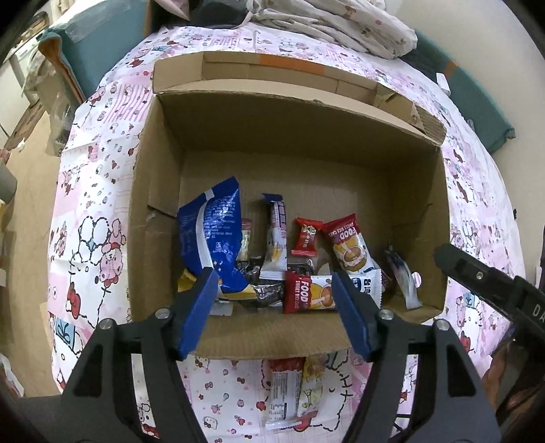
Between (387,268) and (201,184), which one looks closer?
(201,184)

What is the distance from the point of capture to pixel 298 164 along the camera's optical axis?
0.24 metres

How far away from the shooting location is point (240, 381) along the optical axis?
0.17 meters

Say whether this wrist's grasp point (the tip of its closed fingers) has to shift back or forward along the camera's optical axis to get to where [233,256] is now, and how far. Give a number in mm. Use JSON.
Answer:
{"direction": "forward", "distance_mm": 46}

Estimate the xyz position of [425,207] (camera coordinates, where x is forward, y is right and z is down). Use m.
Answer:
(0.195, 0.173, -0.012)

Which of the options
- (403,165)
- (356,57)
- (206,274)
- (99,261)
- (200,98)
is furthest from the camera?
(356,57)

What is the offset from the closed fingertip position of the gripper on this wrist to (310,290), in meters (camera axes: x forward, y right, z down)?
(0.061, 0.035, 0.034)

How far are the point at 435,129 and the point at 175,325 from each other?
29.1cm

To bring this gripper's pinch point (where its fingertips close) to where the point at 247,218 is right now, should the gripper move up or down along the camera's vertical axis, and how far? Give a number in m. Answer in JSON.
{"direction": "up", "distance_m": 0.035}

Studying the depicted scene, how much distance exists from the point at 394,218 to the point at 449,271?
0.517 feet

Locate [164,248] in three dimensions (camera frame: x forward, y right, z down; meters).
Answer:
(0.168, -0.098, 0.027)

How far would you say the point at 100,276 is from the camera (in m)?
0.18

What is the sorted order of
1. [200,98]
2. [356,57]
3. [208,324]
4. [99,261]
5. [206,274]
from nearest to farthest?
1. [206,274]
2. [200,98]
3. [208,324]
4. [99,261]
5. [356,57]

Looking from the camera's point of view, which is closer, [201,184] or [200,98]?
[200,98]

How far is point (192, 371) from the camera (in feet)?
0.55

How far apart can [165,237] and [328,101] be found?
18.3 centimetres

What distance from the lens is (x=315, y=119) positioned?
16.0cm

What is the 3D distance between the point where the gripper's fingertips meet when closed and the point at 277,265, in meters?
0.07

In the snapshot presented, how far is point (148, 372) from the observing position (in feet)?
0.14

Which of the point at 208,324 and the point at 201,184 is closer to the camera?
the point at 208,324

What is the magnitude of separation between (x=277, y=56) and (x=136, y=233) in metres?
0.29

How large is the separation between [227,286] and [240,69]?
11.25 inches

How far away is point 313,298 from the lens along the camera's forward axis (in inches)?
7.49

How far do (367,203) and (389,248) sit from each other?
0.218ft

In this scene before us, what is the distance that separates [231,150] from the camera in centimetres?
22.4

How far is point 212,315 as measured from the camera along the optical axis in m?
0.18

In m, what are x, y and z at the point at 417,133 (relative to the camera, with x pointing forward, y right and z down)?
(0.161, 0.143, -0.085)
